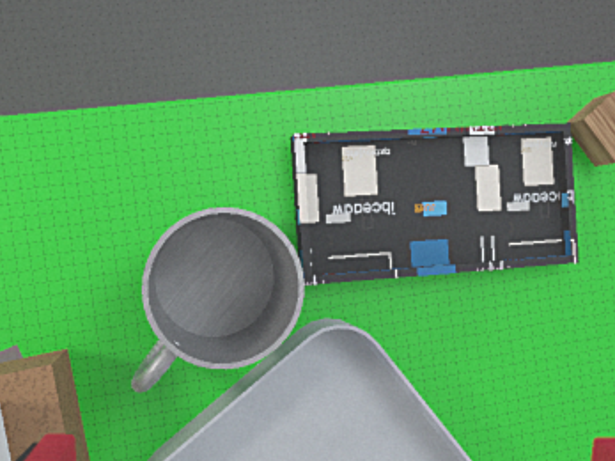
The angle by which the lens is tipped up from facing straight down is 12 degrees.
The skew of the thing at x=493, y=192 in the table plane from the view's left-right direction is 4 degrees.
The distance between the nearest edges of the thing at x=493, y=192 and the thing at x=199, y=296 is 0.016 m.
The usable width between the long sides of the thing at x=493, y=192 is 0.092 m.
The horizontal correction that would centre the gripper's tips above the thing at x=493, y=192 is 0.169 m.
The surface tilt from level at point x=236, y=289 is 0 degrees.
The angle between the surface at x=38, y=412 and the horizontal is 0 degrees.
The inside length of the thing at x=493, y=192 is 0.196 m.
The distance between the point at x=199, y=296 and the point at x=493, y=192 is 0.228 m.
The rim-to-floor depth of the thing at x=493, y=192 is 0.010 m.
